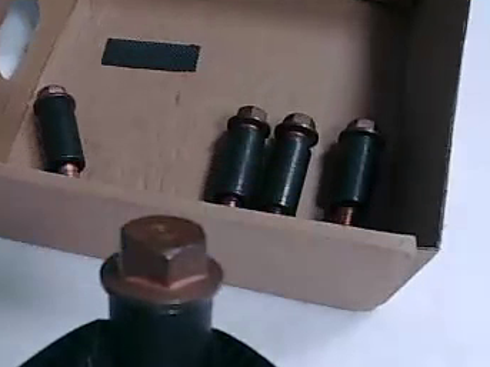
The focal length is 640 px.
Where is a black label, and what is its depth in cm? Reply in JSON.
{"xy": [150, 56], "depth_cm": 33.0}
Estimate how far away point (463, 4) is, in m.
0.258
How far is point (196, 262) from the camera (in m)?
0.117
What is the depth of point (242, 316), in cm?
27.2
